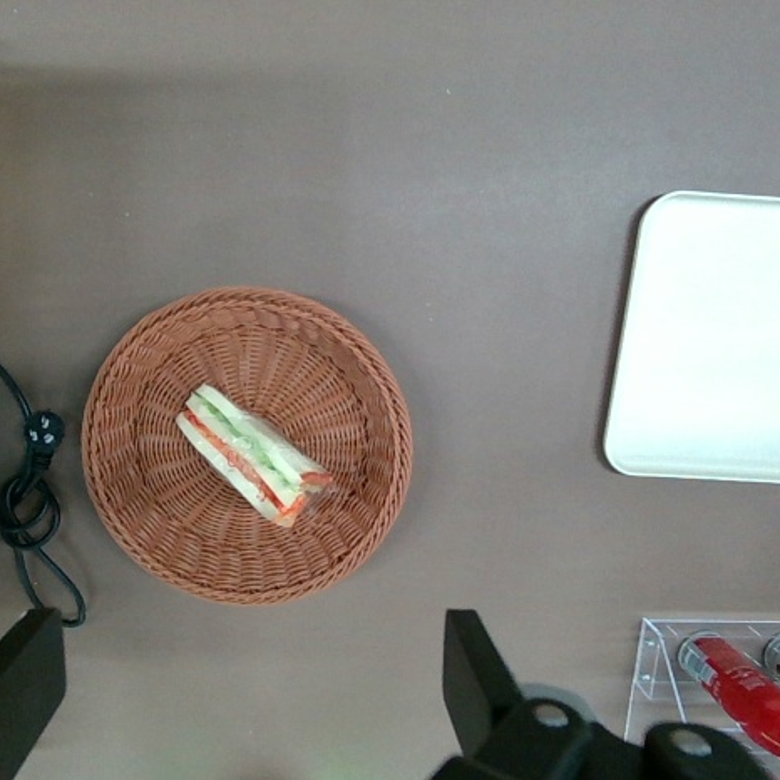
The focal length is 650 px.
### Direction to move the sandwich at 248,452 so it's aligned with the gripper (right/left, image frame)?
right

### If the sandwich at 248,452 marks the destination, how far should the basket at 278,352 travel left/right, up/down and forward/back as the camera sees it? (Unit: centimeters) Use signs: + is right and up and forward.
[-2.2, -8.8, -5.7]

